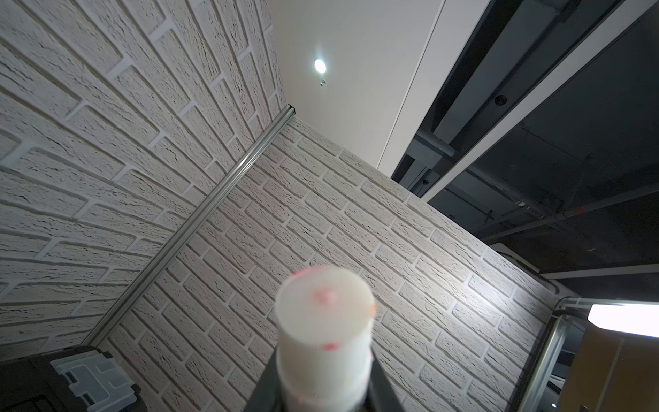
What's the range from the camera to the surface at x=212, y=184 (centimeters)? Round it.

72 cm

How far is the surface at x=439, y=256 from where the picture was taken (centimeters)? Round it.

69 cm

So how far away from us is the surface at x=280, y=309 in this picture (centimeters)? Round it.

6 cm

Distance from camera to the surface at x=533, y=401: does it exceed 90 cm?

no

